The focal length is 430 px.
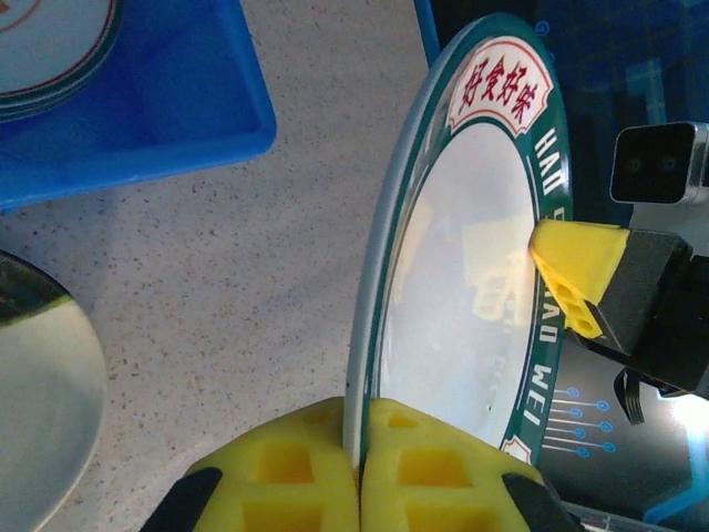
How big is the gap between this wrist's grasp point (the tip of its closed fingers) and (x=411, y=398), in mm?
42

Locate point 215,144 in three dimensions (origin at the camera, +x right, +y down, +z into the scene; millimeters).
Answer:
(-63, -54, 194)

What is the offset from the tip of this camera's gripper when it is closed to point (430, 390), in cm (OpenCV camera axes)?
(2.4, 0.7, 4.9)

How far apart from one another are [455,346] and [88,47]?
0.233 m

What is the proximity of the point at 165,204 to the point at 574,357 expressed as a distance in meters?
0.604

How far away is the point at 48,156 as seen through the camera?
222 mm

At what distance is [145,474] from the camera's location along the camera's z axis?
0.835 ft

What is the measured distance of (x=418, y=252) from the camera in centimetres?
12.5

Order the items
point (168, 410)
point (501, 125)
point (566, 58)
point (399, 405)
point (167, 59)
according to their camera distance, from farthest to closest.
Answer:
point (566, 58) > point (168, 410) > point (167, 59) > point (501, 125) > point (399, 405)

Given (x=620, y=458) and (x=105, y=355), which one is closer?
(x=105, y=355)

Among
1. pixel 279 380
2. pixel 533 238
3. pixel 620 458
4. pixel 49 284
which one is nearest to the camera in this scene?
pixel 533 238

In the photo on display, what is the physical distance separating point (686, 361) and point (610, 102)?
436 mm

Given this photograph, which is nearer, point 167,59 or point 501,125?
point 501,125

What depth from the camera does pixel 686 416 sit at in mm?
573

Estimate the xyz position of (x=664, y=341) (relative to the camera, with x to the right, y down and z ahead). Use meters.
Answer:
(0.144, 0.036, 0.199)

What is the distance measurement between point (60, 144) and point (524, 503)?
265 mm

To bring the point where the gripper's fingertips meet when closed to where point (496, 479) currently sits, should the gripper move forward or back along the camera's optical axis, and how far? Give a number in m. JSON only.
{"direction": "back", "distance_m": 0.033}

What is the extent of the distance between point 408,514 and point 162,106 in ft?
0.855

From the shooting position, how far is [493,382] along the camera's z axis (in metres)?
0.182

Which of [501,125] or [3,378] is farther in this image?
[3,378]

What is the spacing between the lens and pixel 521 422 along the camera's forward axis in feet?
0.639

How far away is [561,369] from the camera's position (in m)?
0.657

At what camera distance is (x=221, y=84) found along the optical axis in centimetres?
22.0

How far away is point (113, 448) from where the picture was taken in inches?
9.54

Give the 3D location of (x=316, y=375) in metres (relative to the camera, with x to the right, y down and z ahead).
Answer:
(-0.033, 0.094, 0.369)

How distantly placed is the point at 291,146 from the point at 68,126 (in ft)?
0.567

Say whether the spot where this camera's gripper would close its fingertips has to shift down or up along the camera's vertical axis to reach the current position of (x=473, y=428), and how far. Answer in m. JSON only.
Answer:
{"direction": "down", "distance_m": 0.030}
